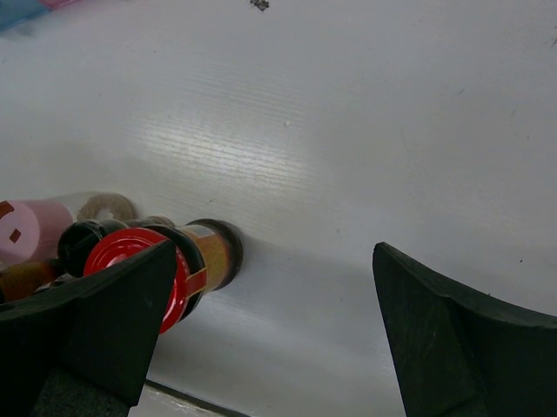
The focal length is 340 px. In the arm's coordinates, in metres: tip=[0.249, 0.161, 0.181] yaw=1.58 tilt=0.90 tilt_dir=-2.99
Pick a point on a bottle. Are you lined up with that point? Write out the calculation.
Bottle: pixel (33, 225)
Where the gripper would land, going straight down: (312, 229)
Offset right in the image ≈ -0.185 m
Offset up in the image ≈ 0.006 m
Image right, in the arm's axes = (cos(yaw), sin(yaw)) = (cos(1.58), sin(1.58)) = (-0.009, 1.000)
Image up, in the arm's axes = (-sin(yaw), cos(yaw)) = (-1.000, -0.009)
Move = offset right × image right + offset up × image up = -0.185 × (-0.009, 1.000) + 0.006 × (-1.000, -0.009) = (-0.004, -0.185) m
New position = tip + move = (0.249, 0.161) + (-0.004, -0.185) = (0.245, -0.024) m
Length of the move = √((-0.004)² + (-0.185)²) = 0.185 m
Lined up (within 0.02 m)? 0.185 ≥ 0.02, so no
